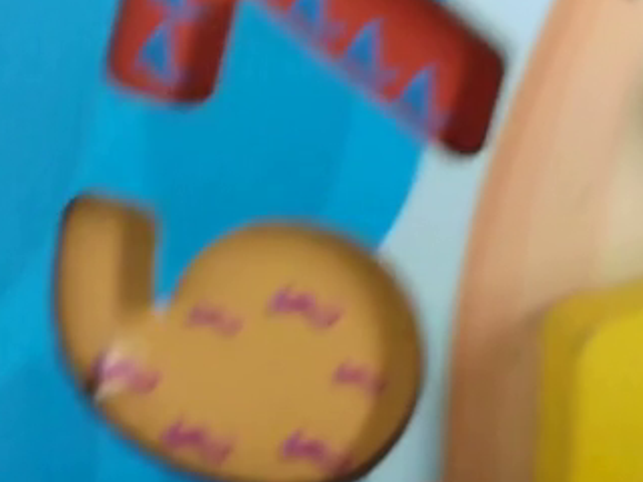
Operator: In three-dimensional space, how far apart are the spot at (97, 352) and the spot at (390, 149), in centimetres? Leave out the unit.
Robot: 3.9
Operator: How distant is the spot at (171, 125) from the spot at (416, 53), in centimetres? Leave out the unit.
Robot: 2.8
Operator: Tell me how far into the scene the spot at (280, 272) sits, measured from the camera. In centimetres, please. Leave out the unit.
Robot: 13.5
Operator: What depth does the camera see the spot at (97, 352) at, in centimetres? Leave out the unit.
Robot: 13.5
Operator: What's the distance to the spot at (17, 448) from the camera position, in centimetres? Leave out the unit.
Robot: 13.1
Operator: Could you estimate how far the spot at (171, 125) is from the camera, in centimetres? Leave out the unit.
Robot: 12.9
Operator: What's the distance to the spot at (621, 300) from the camera position, in centimetres? Leave out the unit.
Robot: 12.8
